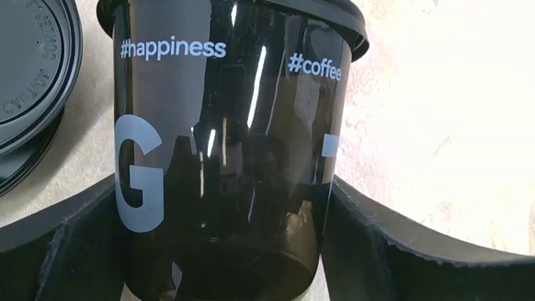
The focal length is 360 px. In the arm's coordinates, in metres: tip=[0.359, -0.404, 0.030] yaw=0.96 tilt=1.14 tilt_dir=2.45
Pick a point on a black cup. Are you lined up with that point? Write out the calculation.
Black cup: pixel (237, 33)
Spot straight below the gripper: (226, 179)
Gap right in the picture ≈ -0.008 m, ignoring height (the point only appears right of the landing spot because of the viewpoint)
Gap up in the picture ≈ 0.026 m
Picture right, in the arm's axes = (cos(yaw), sin(yaw)) = (cos(0.96), sin(0.96)) = (0.574, 0.819)
Picture up, in the arm's axes = (-sin(yaw), cos(yaw)) = (-0.819, 0.574)
Move = gap right · picture right + gap up · picture up = -0.008 · (0.574, 0.819) + 0.026 · (-0.819, 0.574) = (-0.026, 0.008) m
Target = tip + move = (0.359, -0.404) + (-0.026, 0.008) = (0.333, -0.396) m
Length of the move = √((-0.026)² + 0.008²) = 0.027 m
Lined up (within 0.02 m)? 0.027 ≥ 0.02, so no
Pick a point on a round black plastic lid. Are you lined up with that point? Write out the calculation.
Round black plastic lid: pixel (13, 19)
Spot straight below the gripper: (226, 179)
Gap right in the picture ≈ -0.084 m
Gap up in the picture ≈ 0.056 m
Picture right, in the arm's axes = (cos(yaw), sin(yaw)) = (cos(0.96), sin(0.96)) = (0.574, 0.819)
Picture up, in the arm's axes = (-sin(yaw), cos(yaw)) = (-0.819, 0.574)
Move = gap right · picture right + gap up · picture up = -0.084 · (0.574, 0.819) + 0.056 · (-0.819, 0.574) = (-0.094, -0.037) m
Target = tip + move = (0.359, -0.404) + (-0.094, -0.037) = (0.265, -0.441) m
Length of the move = √((-0.094)² + (-0.037)²) = 0.101 m
Lined up (within 0.02 m)? 0.101 ≥ 0.02, so no
